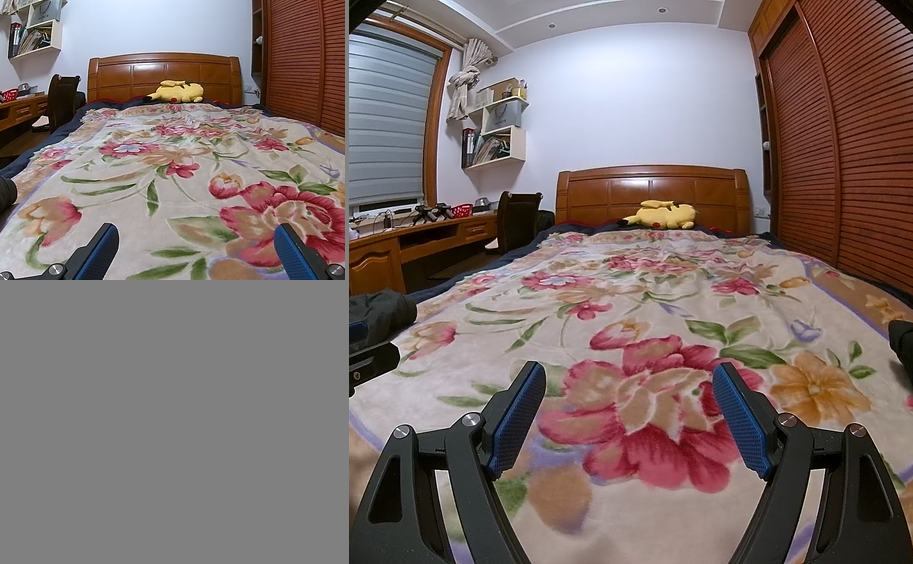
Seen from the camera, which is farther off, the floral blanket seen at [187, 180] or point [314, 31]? point [314, 31]
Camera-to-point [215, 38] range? 1.88 m
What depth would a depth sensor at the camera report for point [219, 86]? 1.91 m
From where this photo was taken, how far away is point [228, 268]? 0.22 m
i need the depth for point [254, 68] 1.92 m
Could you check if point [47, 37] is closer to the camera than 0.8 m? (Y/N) N
